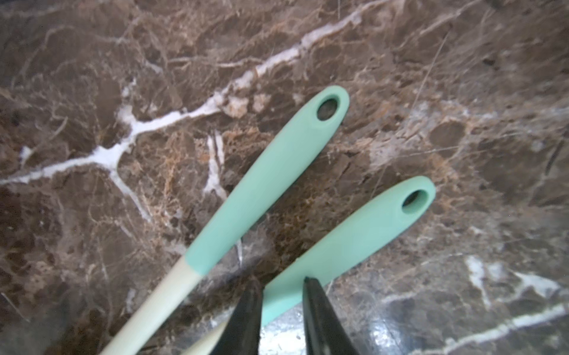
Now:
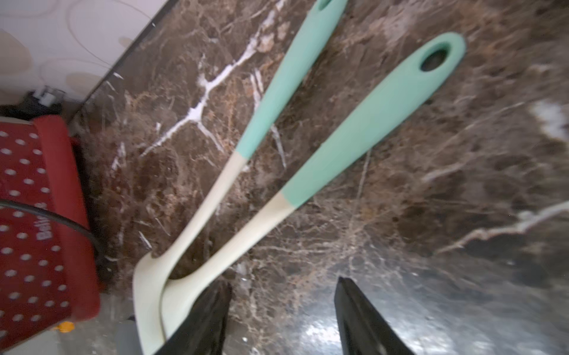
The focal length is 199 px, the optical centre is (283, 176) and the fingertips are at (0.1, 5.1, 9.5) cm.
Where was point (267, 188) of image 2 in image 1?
[213, 282]
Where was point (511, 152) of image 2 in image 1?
[449, 291]
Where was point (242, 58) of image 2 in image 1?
[199, 111]
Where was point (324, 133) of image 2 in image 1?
[294, 234]
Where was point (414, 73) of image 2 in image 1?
[396, 209]
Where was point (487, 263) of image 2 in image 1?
out of view
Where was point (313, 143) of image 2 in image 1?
[281, 242]
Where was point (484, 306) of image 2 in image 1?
out of view
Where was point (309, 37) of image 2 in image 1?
[302, 144]
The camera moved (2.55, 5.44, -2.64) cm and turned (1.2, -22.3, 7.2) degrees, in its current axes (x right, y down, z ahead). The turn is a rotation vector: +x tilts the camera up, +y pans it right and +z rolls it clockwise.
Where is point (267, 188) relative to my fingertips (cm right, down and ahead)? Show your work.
In image 1: (213, 282)
Lens distortion: small
Corrected for the turn = (213, 282) rotated by (-1.2, 22.3, -7.2) degrees = (306, 286)
Shift in y = 286 - 188 = 98 px
Pixels from centre = 286 - 176 = 110 px
Depth = (focal length * move down - pixels from centre * move ahead) / shift = (199 * 5.44 - 110 * (-2.64)) / 98 = (1082.56 - (-290.4)) / 98 = 1372.96 / 98 = 14.0 cm
Right of the camera = (x - centre x) * depth / focal length = (267 - 283) * 14.0 / 199 = -1.1 cm
Down from the camera = (y - centre y) * depth / focal length = (188 - 176) * 14.0 / 199 = 0.8 cm
From the fingertips = (right, down, depth) - fingertips = (-1.1, 0.8, 14.0) - (0.1, 5.1, 9.5) = (-1.2, -4.3, 4.5) cm
Between the fingers? no
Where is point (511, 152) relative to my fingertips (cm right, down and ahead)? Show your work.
In image 1: (449, 291)
Lens distortion: small
Corrected for the turn = (449, 291) rotated by (-1.2, 22.3, -7.2) degrees = (696, 334)
Shift in x = 696 - 511 = 185 px
Pixels from centre = 696 - 283 = 413 px
Depth = (focal length * move right - pixels from centre * move ahead) / shift = (199 * 2.55 - 413 * (-2.64)) / 185 = (507.45 - (-1090.32)) / 185 = 1597.77 / 185 = 8.6 cm
Right of the camera = (x - centre x) * depth / focal length = (511 - 283) * 8.6 / 199 = 9.9 cm
Down from the camera = (y - centre y) * depth / focal length = (152 - 176) * 8.6 / 199 = -1.0 cm
From the fingertips = (right, down, depth) - fingertips = (9.9, -1.0, 8.6) - (0.1, 5.1, 9.5) = (9.8, -6.1, -0.9) cm
Between the fingers? no
